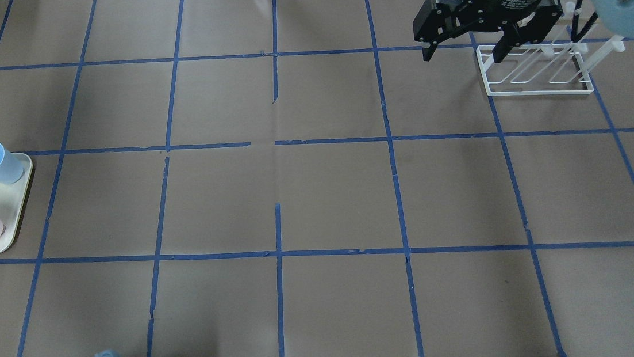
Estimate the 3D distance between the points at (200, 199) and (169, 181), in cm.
8.4
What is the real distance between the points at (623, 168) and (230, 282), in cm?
83.0
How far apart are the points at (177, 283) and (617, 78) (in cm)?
105.3
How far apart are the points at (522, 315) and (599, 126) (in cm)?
45.4
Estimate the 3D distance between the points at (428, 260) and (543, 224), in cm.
23.7
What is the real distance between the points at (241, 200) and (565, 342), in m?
0.631
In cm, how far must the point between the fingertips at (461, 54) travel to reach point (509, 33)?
7.6
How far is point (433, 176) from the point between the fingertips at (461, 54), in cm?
35.5
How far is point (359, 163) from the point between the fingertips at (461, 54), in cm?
36.2
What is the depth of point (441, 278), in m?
0.747
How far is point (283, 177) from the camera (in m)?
0.850
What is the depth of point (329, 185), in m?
0.836
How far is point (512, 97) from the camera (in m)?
0.901
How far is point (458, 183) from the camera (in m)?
0.827
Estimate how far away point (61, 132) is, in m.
0.922
